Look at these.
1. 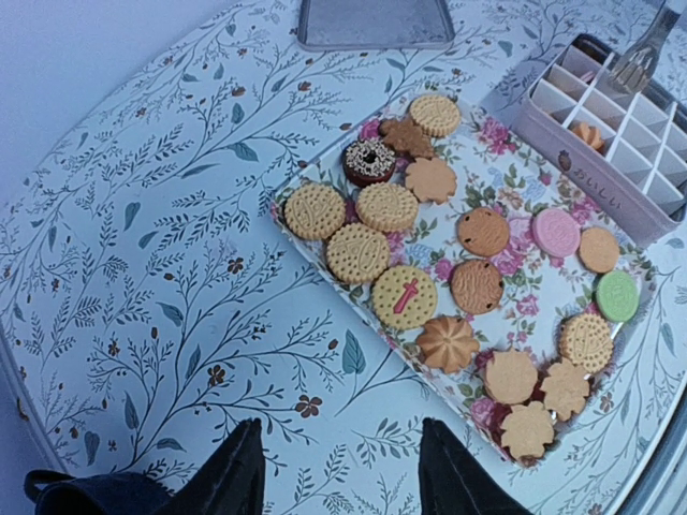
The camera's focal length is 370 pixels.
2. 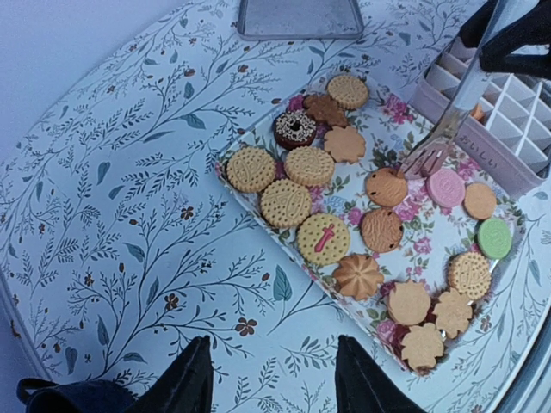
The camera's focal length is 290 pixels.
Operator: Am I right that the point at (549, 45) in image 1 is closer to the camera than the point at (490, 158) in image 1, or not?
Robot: Nope
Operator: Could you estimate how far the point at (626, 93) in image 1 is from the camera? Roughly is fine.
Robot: 11 inches
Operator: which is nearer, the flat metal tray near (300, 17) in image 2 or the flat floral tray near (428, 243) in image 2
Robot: The flat floral tray
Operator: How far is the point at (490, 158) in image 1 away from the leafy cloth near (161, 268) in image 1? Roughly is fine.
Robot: 12 inches
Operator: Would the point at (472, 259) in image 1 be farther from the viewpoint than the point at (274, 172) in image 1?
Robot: Nope
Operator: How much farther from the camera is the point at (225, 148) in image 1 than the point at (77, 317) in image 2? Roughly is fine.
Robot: 3 inches
